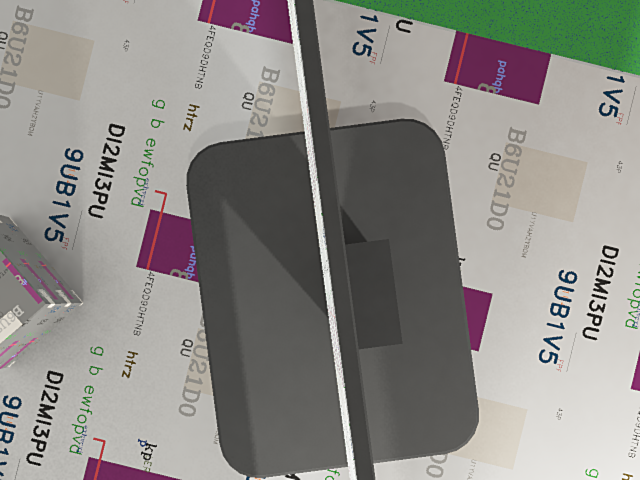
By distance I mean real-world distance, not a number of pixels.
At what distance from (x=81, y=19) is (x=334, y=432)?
0.32 meters

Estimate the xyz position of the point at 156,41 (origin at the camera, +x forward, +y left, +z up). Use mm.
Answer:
(1374, 107, 130)

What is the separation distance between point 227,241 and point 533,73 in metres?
0.23

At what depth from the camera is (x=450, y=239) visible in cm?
136.1

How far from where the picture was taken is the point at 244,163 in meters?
1.36

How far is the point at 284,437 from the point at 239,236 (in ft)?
0.44

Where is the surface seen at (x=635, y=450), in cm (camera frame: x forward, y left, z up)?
(136.8, -20.6, -13.7)

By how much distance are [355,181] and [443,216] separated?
0.202 feet

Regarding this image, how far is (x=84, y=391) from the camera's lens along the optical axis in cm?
136.8

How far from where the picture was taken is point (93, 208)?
1.37 meters

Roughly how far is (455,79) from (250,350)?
222 mm

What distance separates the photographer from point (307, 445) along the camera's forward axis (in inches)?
53.44

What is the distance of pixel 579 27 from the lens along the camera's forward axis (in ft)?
7.28

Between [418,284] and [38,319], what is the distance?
0.875ft

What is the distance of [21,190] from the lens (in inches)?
53.97

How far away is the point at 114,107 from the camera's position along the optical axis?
4.503 feet

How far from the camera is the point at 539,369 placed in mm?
1369

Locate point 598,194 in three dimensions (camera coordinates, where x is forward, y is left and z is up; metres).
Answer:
(1.372, -0.182, 0.030)
